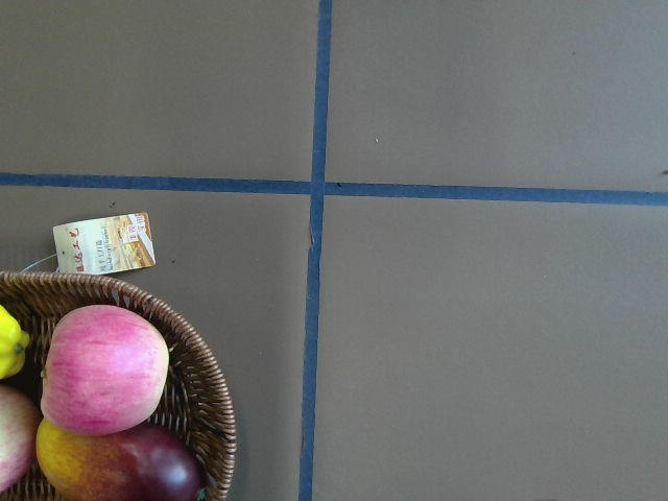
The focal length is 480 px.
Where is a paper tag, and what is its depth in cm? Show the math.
Position in the image: (115, 244)
Opposite edges: (56, 252), (150, 239)
Apparent span = √((150 − 56)² + (252 − 239)²) = 95 px
Physical span ≈ 7.1 cm
Distance from the camera = focal length × physical span ÷ apparent span = 480 × 7.1 ÷ 95 = 35.9 cm
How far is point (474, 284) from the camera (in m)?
0.365
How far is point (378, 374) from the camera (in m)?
0.370
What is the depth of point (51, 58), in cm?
37.7
